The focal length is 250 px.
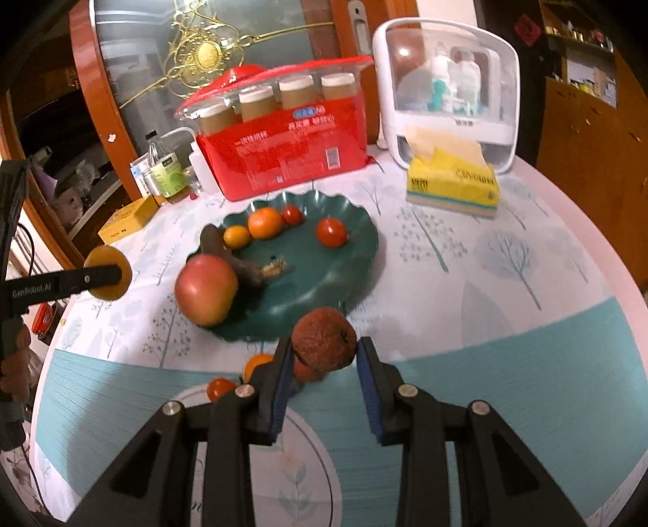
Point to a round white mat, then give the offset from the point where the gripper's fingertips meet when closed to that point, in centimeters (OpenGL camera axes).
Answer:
(292,458), offset (-2.6, -10.1, -2.3)

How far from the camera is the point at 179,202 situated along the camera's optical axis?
0.515 meters

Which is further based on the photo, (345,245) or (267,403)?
(345,245)

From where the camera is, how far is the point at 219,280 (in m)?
0.207

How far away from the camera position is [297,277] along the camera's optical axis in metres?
0.268

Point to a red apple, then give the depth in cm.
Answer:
(207, 290), 19.9 cm

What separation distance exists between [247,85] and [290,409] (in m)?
0.432

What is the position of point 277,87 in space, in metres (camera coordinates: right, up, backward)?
(-0.075, 0.302, -0.300)

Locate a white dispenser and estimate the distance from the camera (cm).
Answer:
[450, 89], 30.7 cm

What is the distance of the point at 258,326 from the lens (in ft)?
0.731

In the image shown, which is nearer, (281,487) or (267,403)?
(267,403)

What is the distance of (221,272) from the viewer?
212 millimetres

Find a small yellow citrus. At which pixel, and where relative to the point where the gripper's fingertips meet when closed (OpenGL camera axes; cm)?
(237, 236), offset (-11.6, 9.2, -17.8)

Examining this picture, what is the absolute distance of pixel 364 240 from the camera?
269mm

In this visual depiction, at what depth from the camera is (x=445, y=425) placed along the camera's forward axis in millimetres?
62

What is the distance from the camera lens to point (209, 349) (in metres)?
0.230

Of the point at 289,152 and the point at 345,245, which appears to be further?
the point at 289,152

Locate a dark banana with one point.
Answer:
(231, 260)

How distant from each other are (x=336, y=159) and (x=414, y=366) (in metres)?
0.362

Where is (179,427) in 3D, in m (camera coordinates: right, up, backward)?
(-0.043, -0.044, -0.054)

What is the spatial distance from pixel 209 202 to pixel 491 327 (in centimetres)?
53.1

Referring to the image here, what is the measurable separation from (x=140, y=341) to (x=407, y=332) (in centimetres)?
31.8

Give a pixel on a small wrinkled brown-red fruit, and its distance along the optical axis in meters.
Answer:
(324, 339), 0.106 meters
